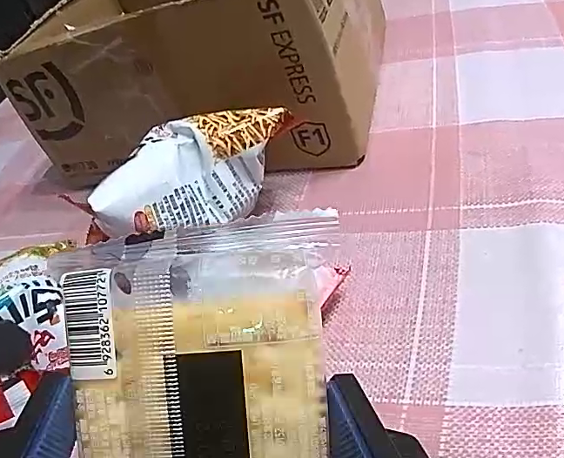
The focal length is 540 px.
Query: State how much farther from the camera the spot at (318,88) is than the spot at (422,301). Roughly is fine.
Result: 5 centimeters behind.
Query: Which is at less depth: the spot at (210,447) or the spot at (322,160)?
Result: I'd say the spot at (210,447).
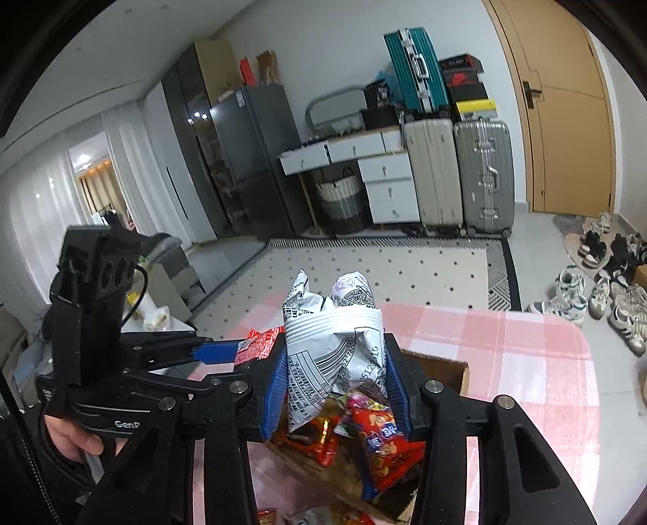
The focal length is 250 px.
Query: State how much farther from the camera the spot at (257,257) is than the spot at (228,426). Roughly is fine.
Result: 261 centimeters behind.
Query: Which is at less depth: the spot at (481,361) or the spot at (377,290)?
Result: I'd say the spot at (481,361).
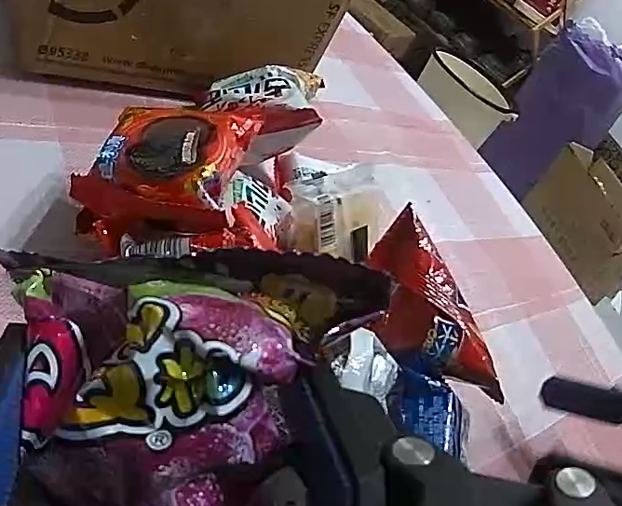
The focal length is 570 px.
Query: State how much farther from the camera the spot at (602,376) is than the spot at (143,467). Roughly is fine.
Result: 41 centimeters behind.
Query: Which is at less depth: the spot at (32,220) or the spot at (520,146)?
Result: I'd say the spot at (32,220).
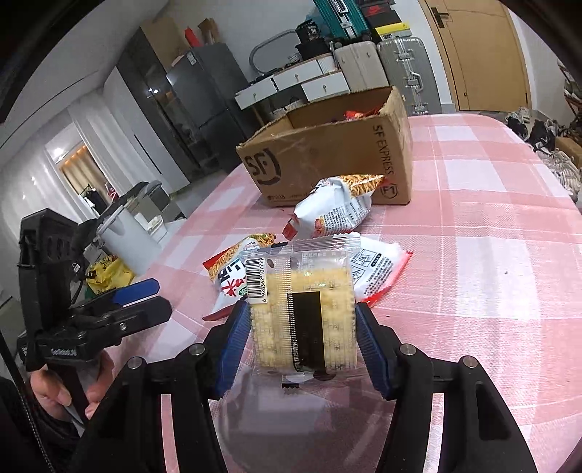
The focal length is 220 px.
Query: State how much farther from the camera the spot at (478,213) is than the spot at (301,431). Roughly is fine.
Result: 6 centimeters behind.
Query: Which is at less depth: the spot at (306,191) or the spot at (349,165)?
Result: I'd say the spot at (349,165).
